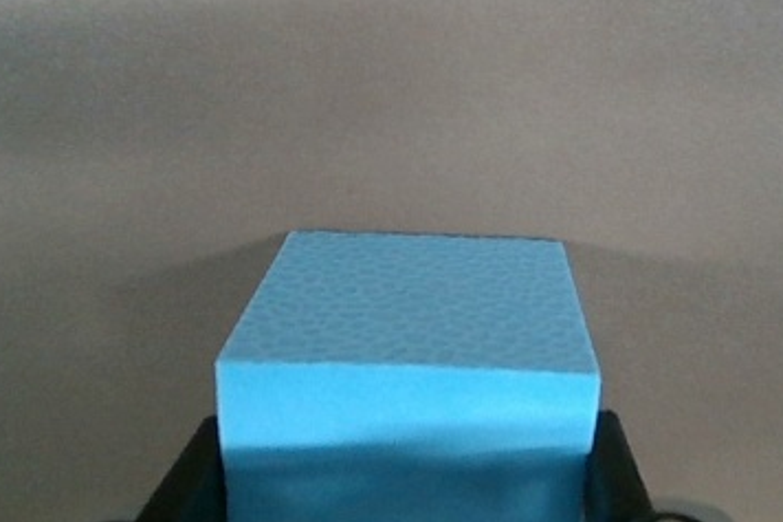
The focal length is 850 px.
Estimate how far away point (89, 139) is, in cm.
18.3
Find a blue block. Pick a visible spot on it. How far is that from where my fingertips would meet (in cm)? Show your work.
Where the fingertips would meet: pixel (411, 450), depth ≈ 16.4 cm
Blue block: pixel (410, 377), depth ≈ 12.9 cm
Ahead = object depth - fingertip depth = 12.9 - 16.4 = -3.5 cm
Right of the fingertips ≈ 0.2 cm
Down from the fingertips ≈ -2.4 cm
Distance = sqrt(ahead^2 + right^2 + down^2) = sqrt((-3.5)^2 + 0.2^2 + (-2.4)^2) = 4.2 cm
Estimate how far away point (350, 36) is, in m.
0.178
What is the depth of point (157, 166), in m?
0.184
